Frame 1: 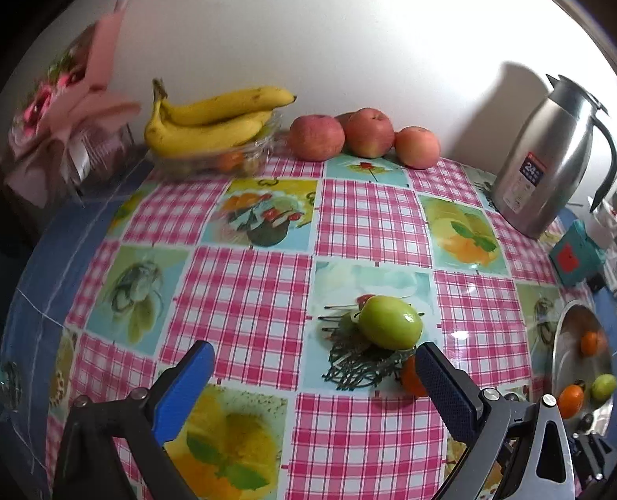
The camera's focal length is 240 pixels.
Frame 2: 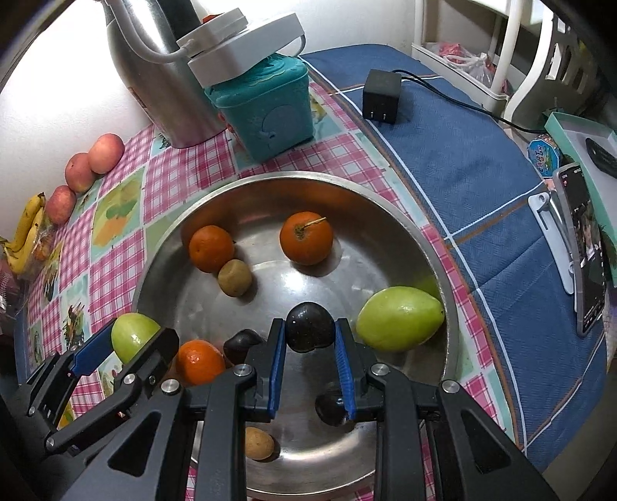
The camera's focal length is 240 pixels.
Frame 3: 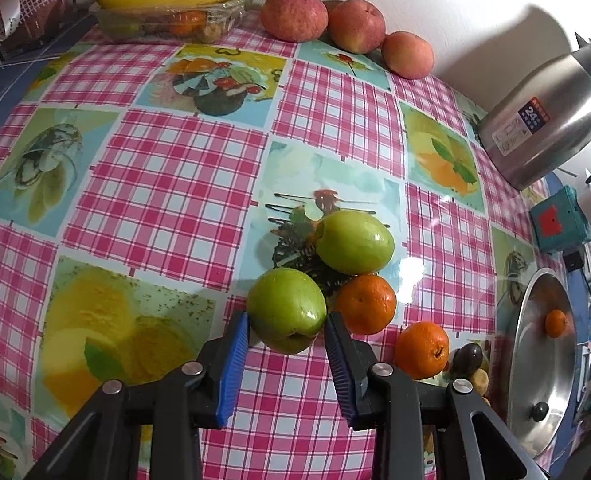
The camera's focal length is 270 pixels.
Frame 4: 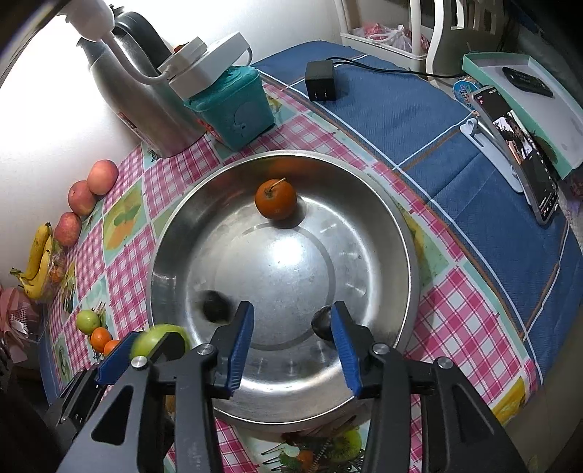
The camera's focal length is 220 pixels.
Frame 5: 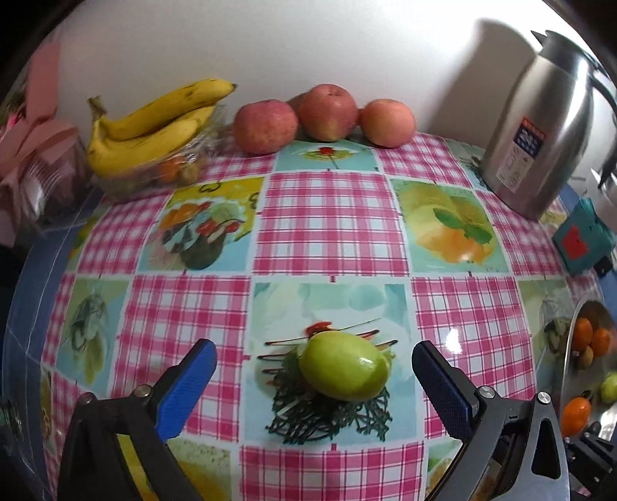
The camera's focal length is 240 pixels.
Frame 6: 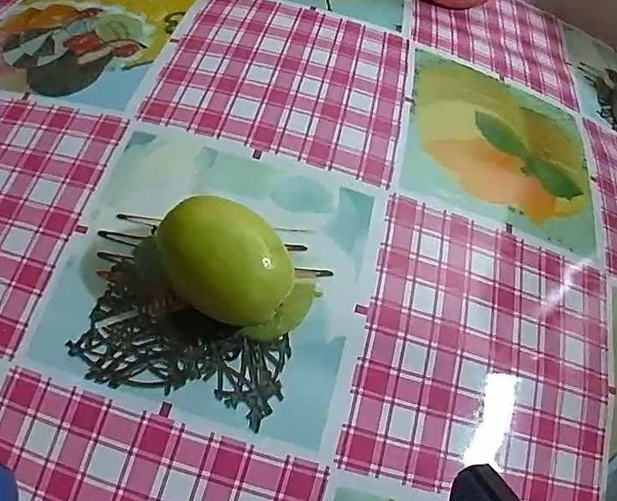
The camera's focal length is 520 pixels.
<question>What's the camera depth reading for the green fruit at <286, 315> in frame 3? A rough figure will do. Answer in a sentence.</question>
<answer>The camera sees the green fruit at <286, 315> in frame 3 at a depth of 0.11 meters.</answer>
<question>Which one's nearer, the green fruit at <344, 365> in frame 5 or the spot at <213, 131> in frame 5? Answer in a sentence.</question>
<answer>Of the spot at <213, 131> in frame 5 and the green fruit at <344, 365> in frame 5, the one nearer the lens is the green fruit at <344, 365> in frame 5.</answer>
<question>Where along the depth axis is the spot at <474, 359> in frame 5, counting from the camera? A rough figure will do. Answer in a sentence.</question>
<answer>Seen from the camera, the spot at <474, 359> in frame 5 lies at a depth of 0.14 meters.</answer>
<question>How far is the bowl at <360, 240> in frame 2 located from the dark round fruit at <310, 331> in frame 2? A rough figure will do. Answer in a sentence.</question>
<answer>The 3D distance between the bowl at <360, 240> in frame 2 and the dark round fruit at <310, 331> in frame 2 comes to 0.08 meters.</answer>
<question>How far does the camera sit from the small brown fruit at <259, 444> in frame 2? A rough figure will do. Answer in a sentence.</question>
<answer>The small brown fruit at <259, 444> in frame 2 has a depth from the camera of 0.12 meters.</answer>
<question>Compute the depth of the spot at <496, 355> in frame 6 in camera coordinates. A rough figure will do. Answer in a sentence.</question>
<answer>The spot at <496, 355> in frame 6 appears at a camera distance of 0.21 meters.</answer>
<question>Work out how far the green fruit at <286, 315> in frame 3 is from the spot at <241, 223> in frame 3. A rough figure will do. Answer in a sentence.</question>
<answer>The real-world distance between the green fruit at <286, 315> in frame 3 and the spot at <241, 223> in frame 3 is approximately 0.08 meters.</answer>
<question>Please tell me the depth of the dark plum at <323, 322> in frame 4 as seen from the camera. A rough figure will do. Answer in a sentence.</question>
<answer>The camera is separated from the dark plum at <323, 322> in frame 4 by 0.15 meters.</answer>
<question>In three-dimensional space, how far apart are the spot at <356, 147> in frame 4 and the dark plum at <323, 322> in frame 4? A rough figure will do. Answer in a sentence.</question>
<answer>In the real scene, the spot at <356, 147> in frame 4 and the dark plum at <323, 322> in frame 4 are separated by 0.18 meters, point to point.</answer>
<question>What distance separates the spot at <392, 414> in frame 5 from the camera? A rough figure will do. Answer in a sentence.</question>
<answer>From the lens, the spot at <392, 414> in frame 5 is about 0.13 meters away.</answer>
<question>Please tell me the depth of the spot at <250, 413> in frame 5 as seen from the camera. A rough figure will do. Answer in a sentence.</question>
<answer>By my estimate, the spot at <250, 413> in frame 5 is 0.13 meters from the camera.</answer>
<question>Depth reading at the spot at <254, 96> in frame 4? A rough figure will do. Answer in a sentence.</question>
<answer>The photo places the spot at <254, 96> in frame 4 at a depth of 0.20 meters.</answer>
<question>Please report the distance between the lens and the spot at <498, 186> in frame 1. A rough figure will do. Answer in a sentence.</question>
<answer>The z-distance from the camera to the spot at <498, 186> in frame 1 is 0.29 meters.</answer>
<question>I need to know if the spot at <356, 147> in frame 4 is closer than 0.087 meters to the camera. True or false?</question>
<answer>false</answer>
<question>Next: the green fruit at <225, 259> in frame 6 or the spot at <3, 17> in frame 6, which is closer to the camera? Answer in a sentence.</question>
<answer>Of the green fruit at <225, 259> in frame 6 and the spot at <3, 17> in frame 6, the camera is closer to the green fruit at <225, 259> in frame 6.</answer>
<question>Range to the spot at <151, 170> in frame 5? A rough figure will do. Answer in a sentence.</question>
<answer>The spot at <151, 170> in frame 5 appears at a camera distance of 0.21 meters.</answer>
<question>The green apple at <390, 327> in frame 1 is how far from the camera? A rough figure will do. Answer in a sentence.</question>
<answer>Seen from the camera, the green apple at <390, 327> in frame 1 lies at a depth of 0.16 meters.</answer>
